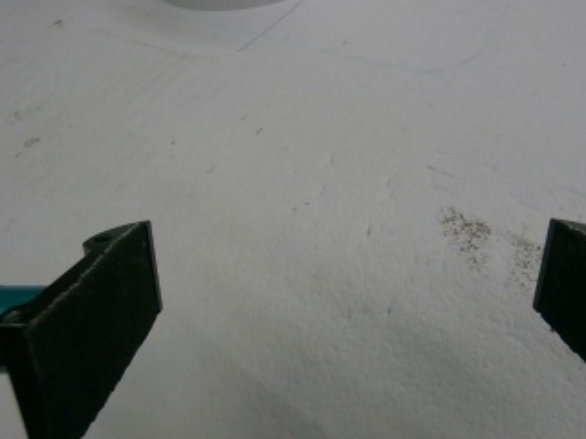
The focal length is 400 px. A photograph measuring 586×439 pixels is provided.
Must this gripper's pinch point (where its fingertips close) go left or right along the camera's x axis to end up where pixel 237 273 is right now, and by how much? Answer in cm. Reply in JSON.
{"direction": "left", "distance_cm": 3.3}

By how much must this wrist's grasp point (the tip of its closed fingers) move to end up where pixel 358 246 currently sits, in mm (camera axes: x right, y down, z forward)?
(13, 4, 39)

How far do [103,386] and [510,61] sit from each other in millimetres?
232

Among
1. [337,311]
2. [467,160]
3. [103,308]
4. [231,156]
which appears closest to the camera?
[103,308]

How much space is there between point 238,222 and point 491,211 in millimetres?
101

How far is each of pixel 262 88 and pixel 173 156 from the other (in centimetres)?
6.4

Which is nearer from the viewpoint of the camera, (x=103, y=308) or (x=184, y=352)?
(x=103, y=308)

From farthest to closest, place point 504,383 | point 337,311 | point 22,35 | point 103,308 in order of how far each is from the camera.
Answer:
point 22,35 → point 337,311 → point 504,383 → point 103,308

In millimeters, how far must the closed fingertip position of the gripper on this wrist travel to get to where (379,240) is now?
45

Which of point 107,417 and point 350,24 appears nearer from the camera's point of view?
point 107,417

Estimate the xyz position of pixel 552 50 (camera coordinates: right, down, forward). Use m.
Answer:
(0.139, -0.091, 0.208)

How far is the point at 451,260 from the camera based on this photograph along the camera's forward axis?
5.59 inches

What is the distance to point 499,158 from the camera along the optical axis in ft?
0.55

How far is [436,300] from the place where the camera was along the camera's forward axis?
0.13 meters

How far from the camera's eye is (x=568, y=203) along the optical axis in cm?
15.0

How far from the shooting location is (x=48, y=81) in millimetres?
255

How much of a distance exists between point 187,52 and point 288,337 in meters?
0.20

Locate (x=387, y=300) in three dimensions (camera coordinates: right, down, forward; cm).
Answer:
(3.3, 2.8, 13.6)

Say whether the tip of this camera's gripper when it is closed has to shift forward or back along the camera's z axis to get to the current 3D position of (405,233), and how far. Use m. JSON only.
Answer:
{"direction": "forward", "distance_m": 0.040}

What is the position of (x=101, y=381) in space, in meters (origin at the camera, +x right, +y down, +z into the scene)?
(-0.034, 0.029, 0.072)

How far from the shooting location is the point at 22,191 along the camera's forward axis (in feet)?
0.64

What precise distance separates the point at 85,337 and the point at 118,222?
116 mm

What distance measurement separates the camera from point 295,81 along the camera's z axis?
0.722 feet

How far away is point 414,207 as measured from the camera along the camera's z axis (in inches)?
6.24

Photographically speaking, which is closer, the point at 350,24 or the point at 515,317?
the point at 515,317

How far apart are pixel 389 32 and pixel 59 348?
24.1 centimetres

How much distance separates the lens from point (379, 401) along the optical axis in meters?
0.12
